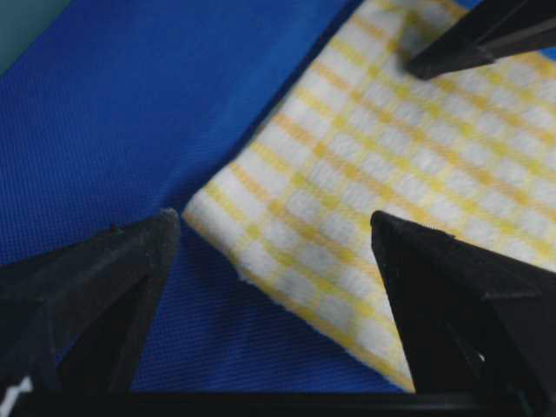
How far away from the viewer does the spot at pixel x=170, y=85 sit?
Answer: Approx. 21.1 cm.
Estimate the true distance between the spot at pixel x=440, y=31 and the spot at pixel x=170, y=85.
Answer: Approx. 10.9 cm.
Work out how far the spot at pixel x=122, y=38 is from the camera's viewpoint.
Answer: Approx. 21.8 cm.
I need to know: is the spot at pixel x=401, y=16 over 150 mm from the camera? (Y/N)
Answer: Y.
